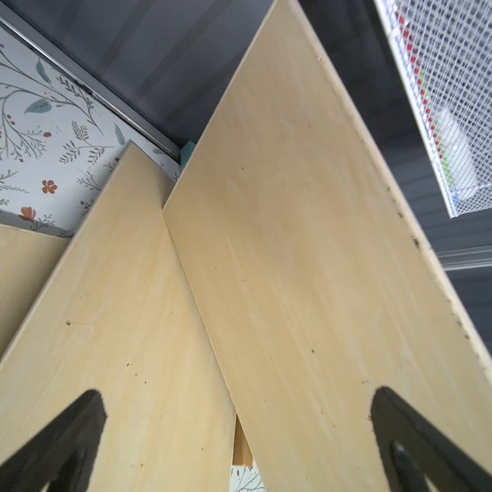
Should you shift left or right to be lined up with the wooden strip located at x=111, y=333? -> left
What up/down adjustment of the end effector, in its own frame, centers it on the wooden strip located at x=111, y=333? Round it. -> 5 inches down
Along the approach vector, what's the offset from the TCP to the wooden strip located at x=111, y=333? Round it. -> 6 inches
